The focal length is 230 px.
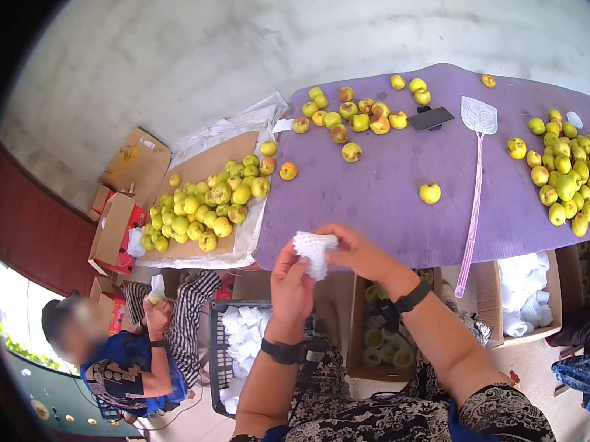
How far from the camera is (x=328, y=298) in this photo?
92.7 cm

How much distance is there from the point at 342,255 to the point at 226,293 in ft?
3.048

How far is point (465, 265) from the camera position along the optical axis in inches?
14.92

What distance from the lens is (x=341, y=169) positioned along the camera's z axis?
659 millimetres

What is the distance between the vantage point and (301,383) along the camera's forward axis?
1.292 feet

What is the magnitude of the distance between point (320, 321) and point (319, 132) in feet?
2.354

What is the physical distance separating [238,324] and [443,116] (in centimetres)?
104.9

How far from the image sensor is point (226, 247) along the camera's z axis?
739mm

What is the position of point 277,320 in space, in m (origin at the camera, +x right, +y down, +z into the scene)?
(-0.030, 0.152, 0.325)

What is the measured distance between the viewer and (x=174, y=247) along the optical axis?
0.864m

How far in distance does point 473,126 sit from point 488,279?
50.4 cm

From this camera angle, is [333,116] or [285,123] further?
[285,123]

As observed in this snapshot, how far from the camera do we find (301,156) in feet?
2.446

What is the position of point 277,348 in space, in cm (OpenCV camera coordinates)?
(-3.3, 19.8, 31.5)

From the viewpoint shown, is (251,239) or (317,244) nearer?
(317,244)

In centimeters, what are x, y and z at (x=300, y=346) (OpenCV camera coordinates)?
(0.4, 20.5, 33.0)

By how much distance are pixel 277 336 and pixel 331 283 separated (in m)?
0.656

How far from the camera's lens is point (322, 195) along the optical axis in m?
0.642

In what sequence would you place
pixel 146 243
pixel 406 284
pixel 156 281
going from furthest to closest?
1. pixel 146 243
2. pixel 156 281
3. pixel 406 284

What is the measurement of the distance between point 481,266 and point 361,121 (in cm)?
64.0

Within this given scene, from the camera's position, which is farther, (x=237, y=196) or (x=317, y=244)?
(x=237, y=196)

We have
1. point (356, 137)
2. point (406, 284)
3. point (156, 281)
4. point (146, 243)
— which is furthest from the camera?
point (146, 243)

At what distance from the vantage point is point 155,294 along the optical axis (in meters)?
0.744
